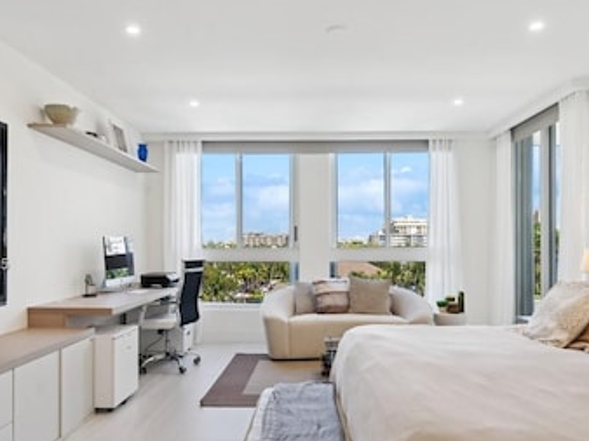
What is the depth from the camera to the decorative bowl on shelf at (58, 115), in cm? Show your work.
Opposite edges: (41, 111), (77, 116)
Real size across the line of sight ≈ 27.4 cm
Apparent size = sqrt((77 - 41)^2 + (116 - 111)^2) = 36 px
Focal length ≈ 470 px
Depth = focal length * real size / apparent size = 470 * 27.4 / 36 = 357.7 cm
